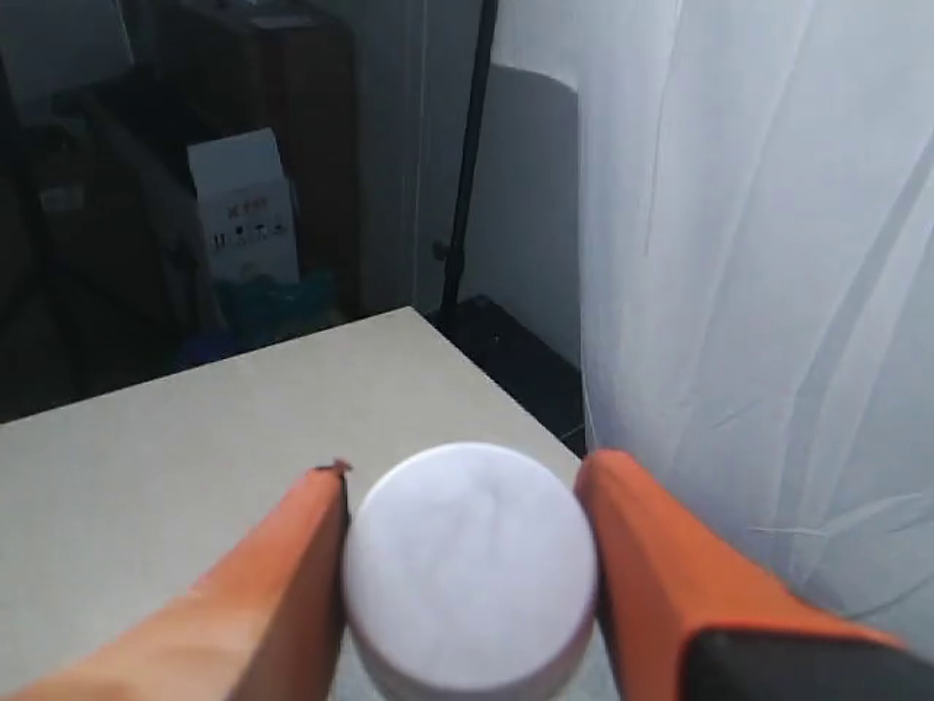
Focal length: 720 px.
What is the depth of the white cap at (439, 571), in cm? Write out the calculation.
True span ≈ 3.5 cm
Edges: (343, 571), (596, 571)
Span in pixels = 596 - 343 = 253 px
Distance from the camera = focal length · true span / span in pixels = 720 · 3.5 / 253 = 10.0 cm
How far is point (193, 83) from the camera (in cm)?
183.7
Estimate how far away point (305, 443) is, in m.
0.771
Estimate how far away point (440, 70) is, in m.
1.487
